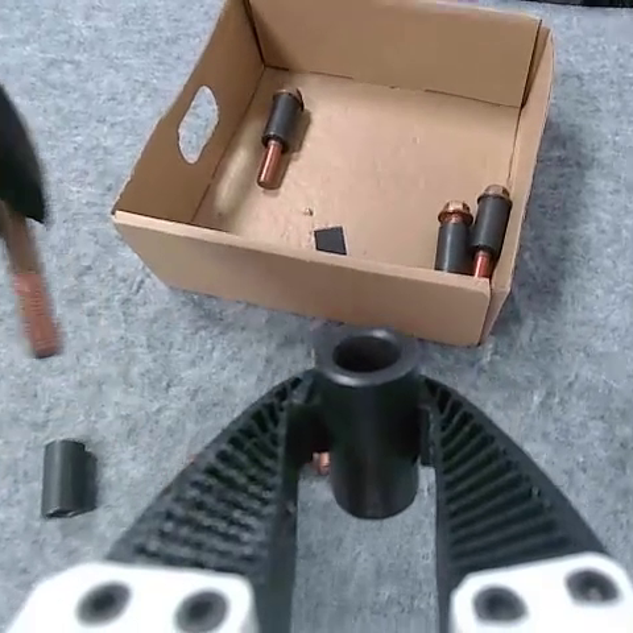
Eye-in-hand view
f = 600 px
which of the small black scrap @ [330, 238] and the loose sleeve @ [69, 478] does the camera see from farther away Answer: The small black scrap.
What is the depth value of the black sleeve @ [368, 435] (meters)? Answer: 0.119 meters.
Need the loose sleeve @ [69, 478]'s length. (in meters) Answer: 0.036 meters.
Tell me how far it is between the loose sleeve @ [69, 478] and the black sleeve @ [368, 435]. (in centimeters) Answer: 23.1 centimeters.
